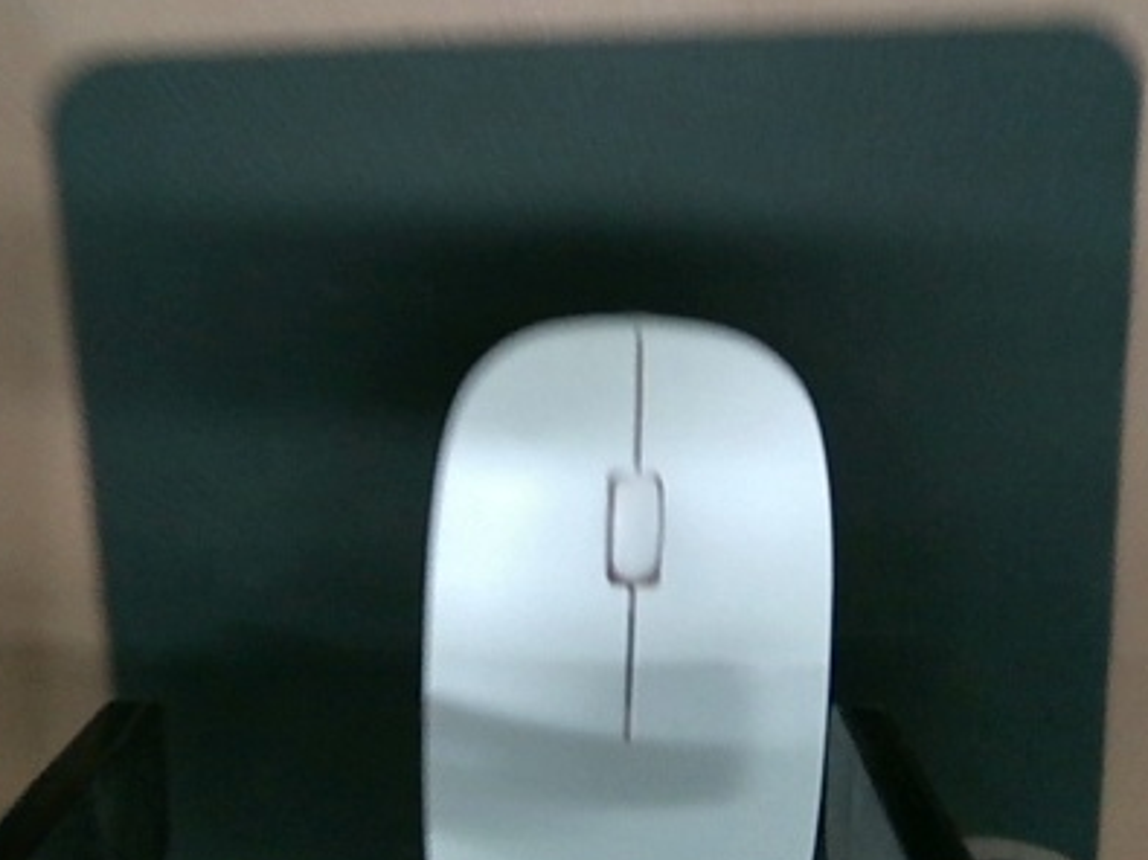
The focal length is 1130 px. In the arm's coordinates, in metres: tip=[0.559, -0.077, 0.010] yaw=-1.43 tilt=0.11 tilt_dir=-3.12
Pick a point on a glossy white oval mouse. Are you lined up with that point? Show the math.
Glossy white oval mouse: at (629, 643)
Where the gripper would land: (502, 708)
Offset right in the image ≈ 0.020 m
Offset up in the image ≈ 0.010 m
Image right, in the arm's axes = (cos(yaw), sin(yaw)) = (cos(-1.43), sin(-1.43)) = (0.140, -0.990)
Image up, in the arm's axes = (-sin(yaw), cos(yaw)) = (0.990, 0.140)
Move = offset right × image right + offset up × image up = 0.020 × (0.140, -0.990) + 0.010 × (0.990, 0.140) = (0.013, -0.018) m
Target = tip + move = (0.559, -0.077) + (0.013, -0.018) = (0.572, -0.095) m
Length of the move = √(0.013² + (-0.018)²) = 0.022 m
Lined up (within 0.02 m)? 0.022 ≥ 0.02, so no
